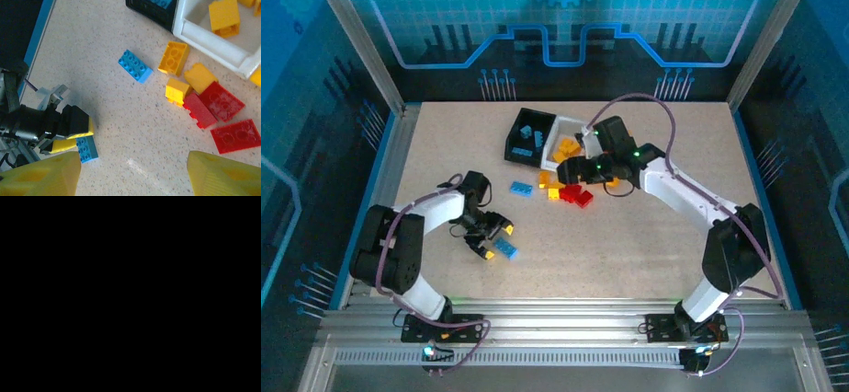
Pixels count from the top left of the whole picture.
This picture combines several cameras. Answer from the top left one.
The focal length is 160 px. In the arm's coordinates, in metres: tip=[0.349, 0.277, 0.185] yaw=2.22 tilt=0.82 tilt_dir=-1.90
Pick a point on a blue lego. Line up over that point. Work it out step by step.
Blue lego: pixel (135, 66)
Spot straight below the gripper: (192, 141)
Offset right in the image ≈ -0.083 m
Offset up in the image ≈ 0.129 m
Image right, in the arm's axes = (cos(yaw), sin(yaw)) = (cos(2.22), sin(2.22)) = (-0.605, 0.797)
Image up, in the arm's axes = (-sin(yaw), cos(yaw)) = (-0.797, -0.605)
Move = offset right * image right + offset up * image up = -0.083 * (-0.605, 0.797) + 0.129 * (-0.797, -0.605) = (-0.053, -0.144) m
Target = tip + move = (0.349, 0.277) + (-0.053, -0.144) = (0.296, 0.133) m
Distance to move = sqrt((-0.053)^2 + (-0.144)^2) = 0.153 m
Lined up before moving (within 0.02 m)? 0.153 >= 0.02, so no
